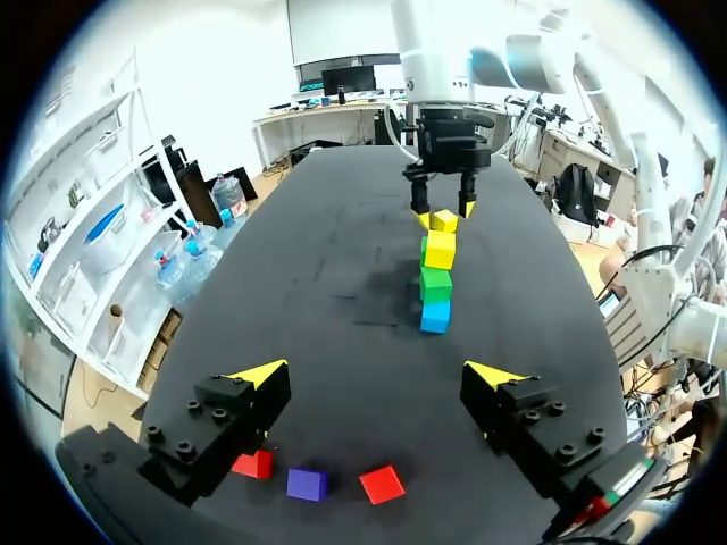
Depth comparison between the spot at pixel (x=395, y=253) and the spot at pixel (x=304, y=170): which is farther? Return JSON.
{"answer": "spot at pixel (x=304, y=170)"}

Estimate depth: the spot at pixel (x=444, y=111). (Unit: centimeters) Return JSON.
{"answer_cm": 24.9}

How far off is the spot at pixel (x=202, y=287) from whoever took this picture in centimeters? Return JSON.
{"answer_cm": 34.4}

What's the camera depth reading for the spot at pixel (x=218, y=145) in centimeters? Return JSON.
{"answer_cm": 182.6}

From this vantage point, how far off is the spot at pixel (x=261, y=196) in centimeters? Return JSON.
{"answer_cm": 213.0}

Find the depth of the spot at pixel (x=345, y=187). (Unit: centimeters) Return JSON.
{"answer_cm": 52.5}

distance the spot at pixel (x=345, y=187) and the spot at pixel (x=304, y=170)
(Unit: centimeters) Return JSON.
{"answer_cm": 20.2}

